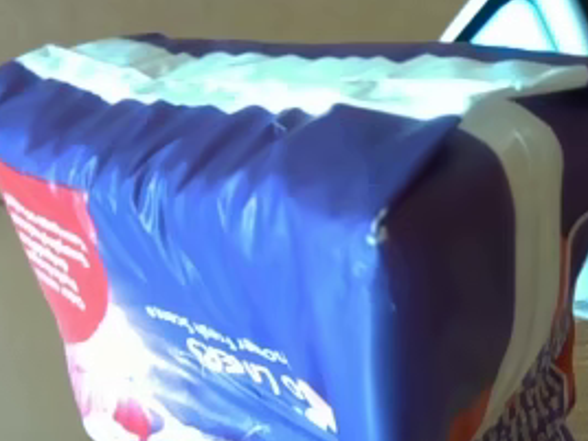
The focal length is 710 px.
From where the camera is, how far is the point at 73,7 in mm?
375

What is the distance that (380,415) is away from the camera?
7.1 cm

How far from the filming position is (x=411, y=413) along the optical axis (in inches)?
2.80

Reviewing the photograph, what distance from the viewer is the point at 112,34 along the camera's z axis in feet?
1.304

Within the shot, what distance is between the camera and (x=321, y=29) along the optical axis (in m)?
0.390

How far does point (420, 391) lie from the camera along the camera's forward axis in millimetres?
71

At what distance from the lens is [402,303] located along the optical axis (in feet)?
0.220

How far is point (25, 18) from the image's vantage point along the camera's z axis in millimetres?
390
